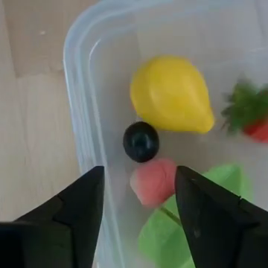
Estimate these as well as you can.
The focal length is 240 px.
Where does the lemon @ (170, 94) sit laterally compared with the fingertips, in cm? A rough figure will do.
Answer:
2 cm right, approximately.
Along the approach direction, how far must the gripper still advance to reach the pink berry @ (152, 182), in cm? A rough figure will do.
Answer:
Looks like 3 cm.
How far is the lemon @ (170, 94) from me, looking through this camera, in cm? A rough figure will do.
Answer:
About 14 cm from the camera.
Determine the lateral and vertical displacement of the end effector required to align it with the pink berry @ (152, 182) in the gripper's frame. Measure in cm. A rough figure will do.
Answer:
1 cm right and 2 cm down, roughly.
